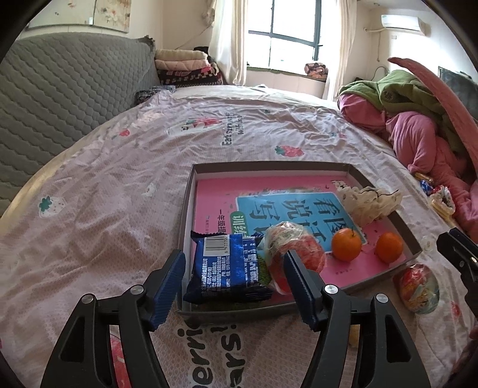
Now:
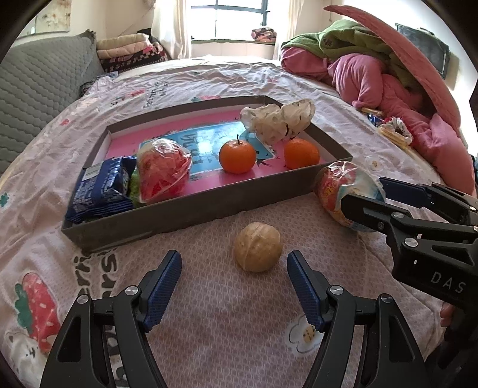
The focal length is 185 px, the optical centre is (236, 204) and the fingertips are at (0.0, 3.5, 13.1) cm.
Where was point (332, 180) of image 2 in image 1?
[414, 280]
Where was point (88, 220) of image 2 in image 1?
[213, 304]
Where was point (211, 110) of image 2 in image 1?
[303, 172]
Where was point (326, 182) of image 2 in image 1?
[409, 280]
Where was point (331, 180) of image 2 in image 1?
[413, 280]
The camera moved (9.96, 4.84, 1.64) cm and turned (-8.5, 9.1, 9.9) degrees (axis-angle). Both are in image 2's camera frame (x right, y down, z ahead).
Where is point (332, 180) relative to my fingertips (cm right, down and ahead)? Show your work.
Same point in image 1: (414, 280)
Lens distortion: too large to triangulate
Depth ~ 13.3 cm
Right of the camera ~ 7.7 cm
Down from the camera ~ -1.9 cm
Offset = (right, down, depth) - fingertips = (7.7, -1.9, 13.3) - (0.0, 3.5, 13.1) = (7.7, -5.4, 0.2) cm
Between the fingers? no
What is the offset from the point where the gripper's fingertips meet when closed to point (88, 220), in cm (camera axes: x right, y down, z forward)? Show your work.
Same point in image 1: (213, 304)
Lens distortion: too large to triangulate
Depth ~ 12.0 cm
Right of the camera ~ -12.6 cm
Down from the camera ~ 1.3 cm
Offset = (right, down, depth) - fingertips = (-12.6, 1.3, 12.0) - (0.0, 3.5, 13.1) = (-12.6, -2.2, -1.1) cm
Between the fingers? no
